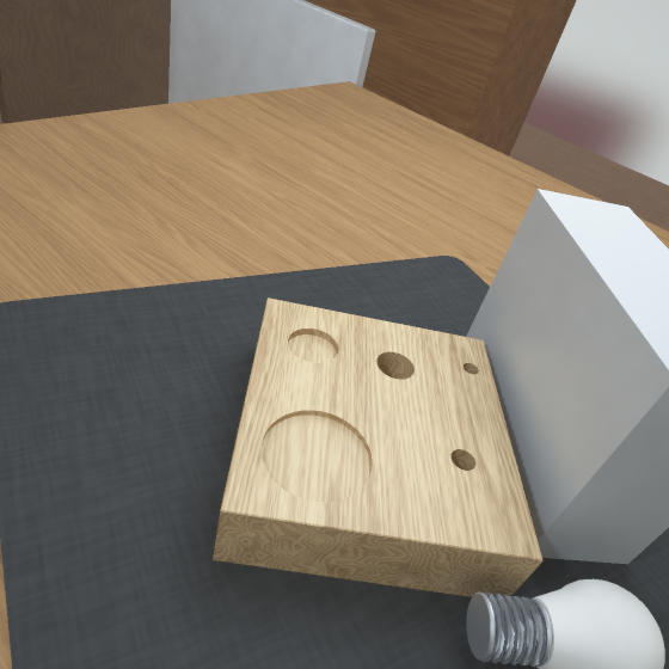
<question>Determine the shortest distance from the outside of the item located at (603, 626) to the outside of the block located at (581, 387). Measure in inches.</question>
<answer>approximately 1.0 in</answer>
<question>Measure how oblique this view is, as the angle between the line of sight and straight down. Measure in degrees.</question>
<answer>approximately 51 degrees</answer>
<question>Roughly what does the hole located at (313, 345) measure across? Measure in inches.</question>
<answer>approximately 1.1 in</answer>
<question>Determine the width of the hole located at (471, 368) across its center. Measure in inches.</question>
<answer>approximately 0.4 in</answer>
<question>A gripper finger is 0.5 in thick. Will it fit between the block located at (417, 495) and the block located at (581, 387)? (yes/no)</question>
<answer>no</answer>
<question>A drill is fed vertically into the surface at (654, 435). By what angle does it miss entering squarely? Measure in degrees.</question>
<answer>approximately 90 degrees</answer>
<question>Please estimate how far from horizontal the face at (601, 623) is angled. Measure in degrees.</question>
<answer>approximately 32 degrees</answer>
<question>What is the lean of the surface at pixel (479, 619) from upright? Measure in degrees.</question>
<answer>approximately 0 degrees</answer>
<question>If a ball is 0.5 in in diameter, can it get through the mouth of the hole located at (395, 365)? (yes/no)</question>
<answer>yes</answer>
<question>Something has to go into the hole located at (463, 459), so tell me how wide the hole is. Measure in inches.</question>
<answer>approximately 0.5 in</answer>
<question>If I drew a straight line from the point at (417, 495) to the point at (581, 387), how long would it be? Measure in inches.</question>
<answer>approximately 3.6 in</answer>
